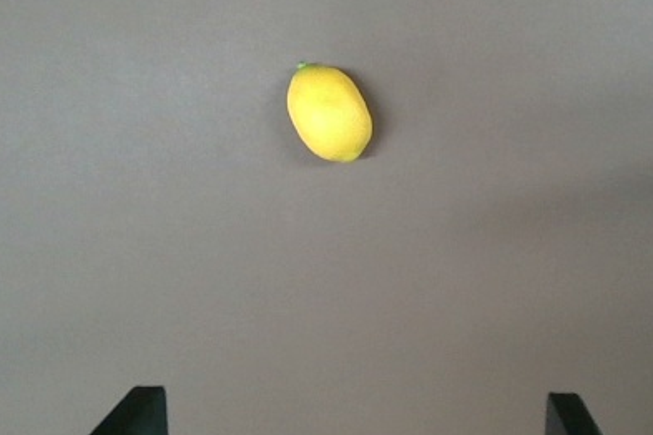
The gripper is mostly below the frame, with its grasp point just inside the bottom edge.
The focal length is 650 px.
How should I move — left/right, up/down — so the gripper aims at the lemon @ <328, 107>? Measure in centimeters.
Left by 4.7 centimeters / up by 9.1 centimeters.
How far in front of the tool tip does the lemon @ <328, 107> sit along the tool axis, ignoring sideways offset? Measure in centimeters.
37.0 centimeters.
